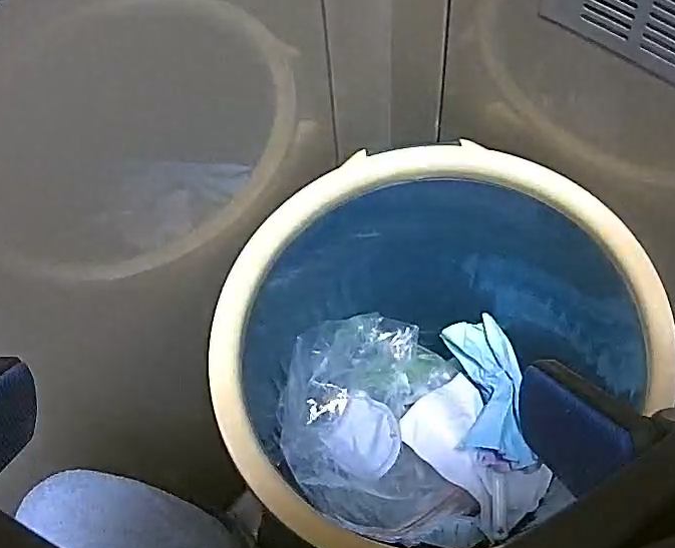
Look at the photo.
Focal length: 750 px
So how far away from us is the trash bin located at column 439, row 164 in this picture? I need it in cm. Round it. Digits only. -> 51
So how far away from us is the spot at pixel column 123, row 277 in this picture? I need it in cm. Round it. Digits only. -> 40
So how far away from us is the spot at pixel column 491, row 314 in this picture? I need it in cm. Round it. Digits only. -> 62
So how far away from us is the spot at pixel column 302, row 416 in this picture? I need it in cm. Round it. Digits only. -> 54
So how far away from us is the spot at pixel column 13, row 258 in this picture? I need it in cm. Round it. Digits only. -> 32
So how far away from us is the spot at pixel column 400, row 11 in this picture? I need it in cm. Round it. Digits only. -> 49
